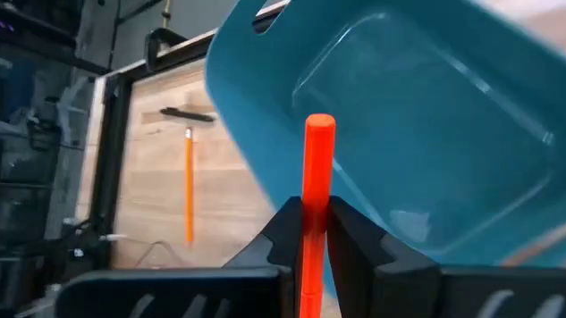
The distance between the lens and the red-orange pen at (x=311, y=213) is 0.101 metres.
The teal bin at (x=427, y=142) lies at roughly 0.265 metres from the camera.
The straight-line distance between the teal bin at (x=427, y=142) and the red-orange pen at (x=311, y=213) is 0.208 metres.
